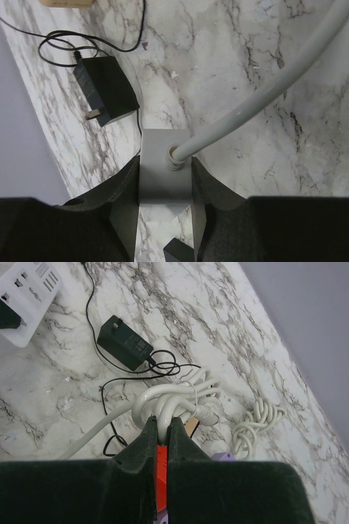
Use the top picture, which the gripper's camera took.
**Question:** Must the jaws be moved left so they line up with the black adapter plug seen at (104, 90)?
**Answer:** yes

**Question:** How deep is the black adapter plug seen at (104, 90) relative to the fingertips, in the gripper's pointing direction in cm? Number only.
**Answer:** 10.6

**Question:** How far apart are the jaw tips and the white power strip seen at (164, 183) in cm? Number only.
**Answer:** 2.7

